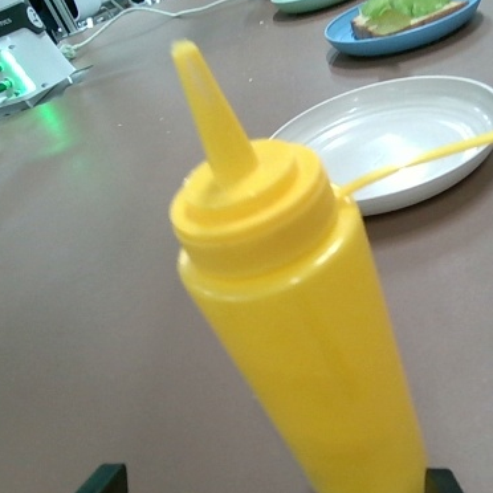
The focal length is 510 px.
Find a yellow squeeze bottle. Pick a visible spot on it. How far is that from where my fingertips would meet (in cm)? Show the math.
Where the fingertips would meet: pixel (281, 479), depth ≈ 16.4 cm
Yellow squeeze bottle: pixel (277, 269), depth ≈ 10.6 cm
Forward = object depth - fingertip depth = 10.6 - 16.4 = -5.8 cm
Right of the fingertips ≈ 0.3 cm
Down from the fingertips ≈ -6.4 cm
Straight-line distance = sqrt(forward^2 + right^2 + down^2) = sqrt((-5.8)^2 + 0.3^2 + (-6.4)^2) = 8.6 cm
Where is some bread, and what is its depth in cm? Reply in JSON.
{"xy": [362, 28], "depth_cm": 63.8}
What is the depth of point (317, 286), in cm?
11.0
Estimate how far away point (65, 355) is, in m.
0.343
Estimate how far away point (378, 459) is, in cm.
16.0
